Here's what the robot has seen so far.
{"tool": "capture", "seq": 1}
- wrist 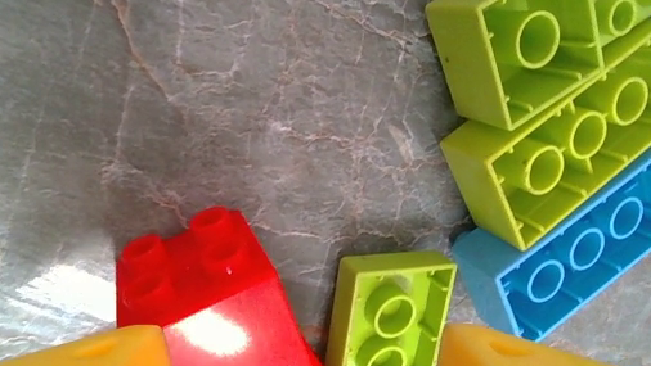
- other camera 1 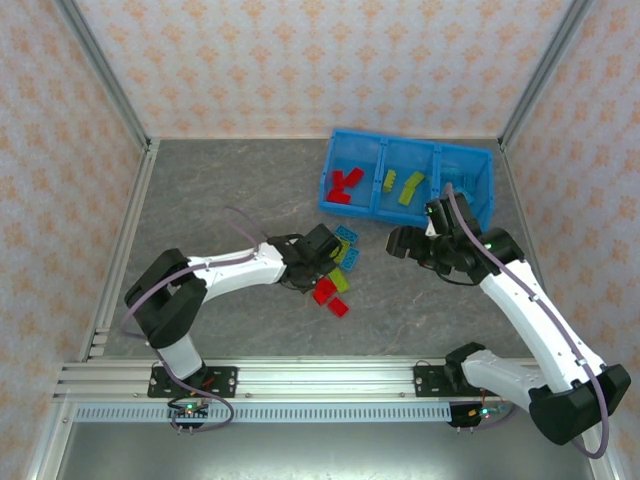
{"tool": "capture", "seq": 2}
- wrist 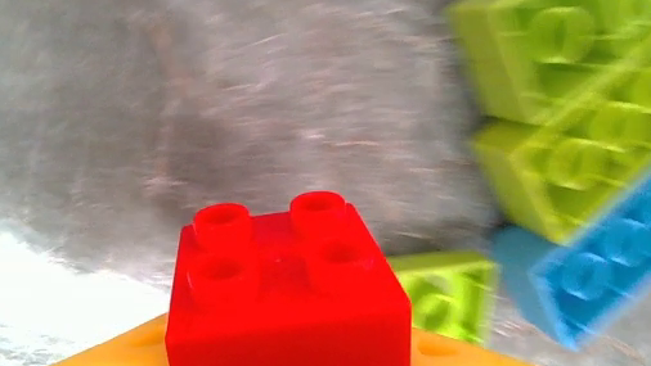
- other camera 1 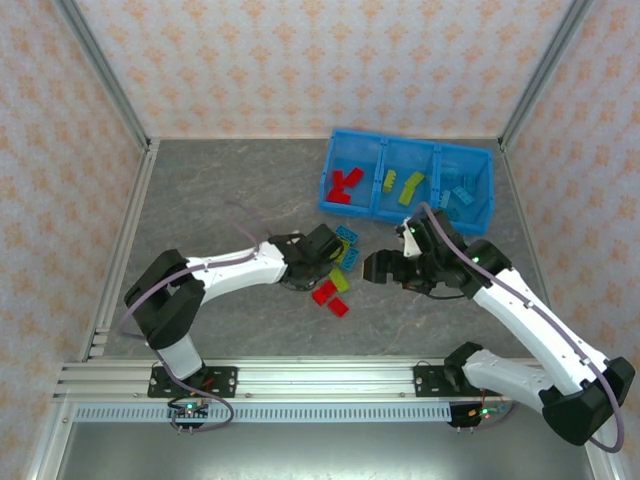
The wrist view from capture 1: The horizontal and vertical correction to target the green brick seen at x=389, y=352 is 26 mm to the right and 40 mm down.
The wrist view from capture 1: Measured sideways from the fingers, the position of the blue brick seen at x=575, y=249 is 81 mm to the right.
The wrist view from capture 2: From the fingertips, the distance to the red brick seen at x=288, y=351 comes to 38 mm.
